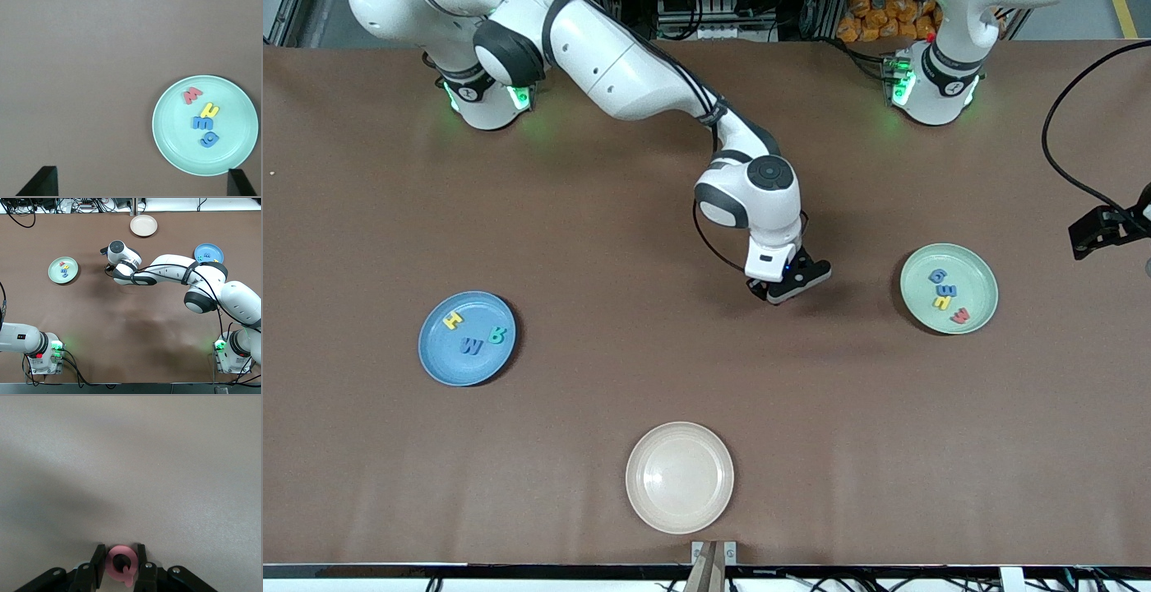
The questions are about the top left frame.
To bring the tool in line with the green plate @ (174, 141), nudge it right.
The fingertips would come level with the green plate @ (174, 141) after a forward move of 41 centimetres.
